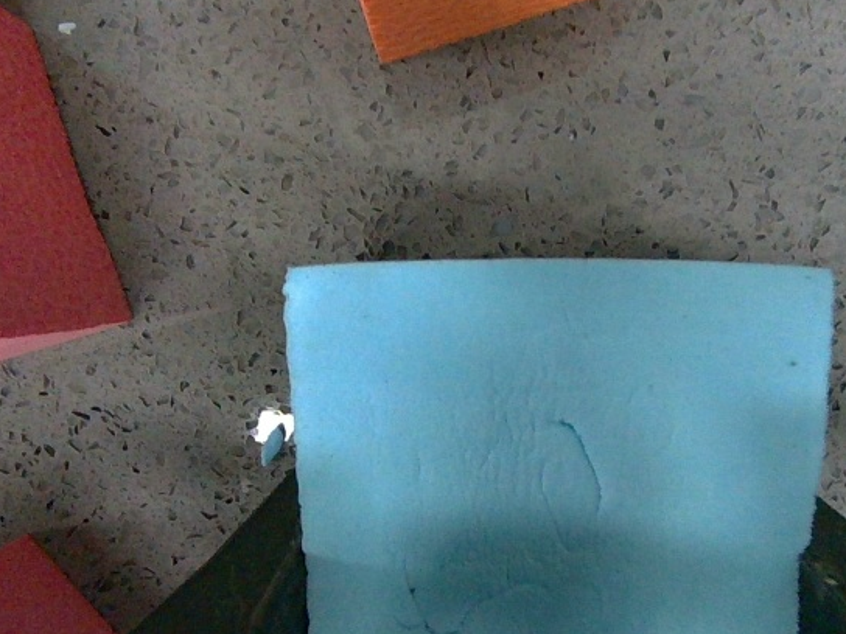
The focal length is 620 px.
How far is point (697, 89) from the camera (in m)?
0.124
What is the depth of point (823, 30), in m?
0.125
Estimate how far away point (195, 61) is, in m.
0.117
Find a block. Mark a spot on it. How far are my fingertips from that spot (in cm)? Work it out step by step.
Where the fingertips would meet: at (523, 450), depth ≈ 10.2 cm
Block: at (560, 454), depth ≈ 6.6 cm
Forward = object depth - fingertip depth = 6.6 - 10.2 = -3.6 cm
Right of the fingertips ≈ 0.1 cm
Down from the fingertips ≈ -0.7 cm
Straight-line distance = sqrt(forward^2 + right^2 + down^2) = sqrt((-3.6)^2 + 0.1^2 + (-0.7)^2) = 3.7 cm
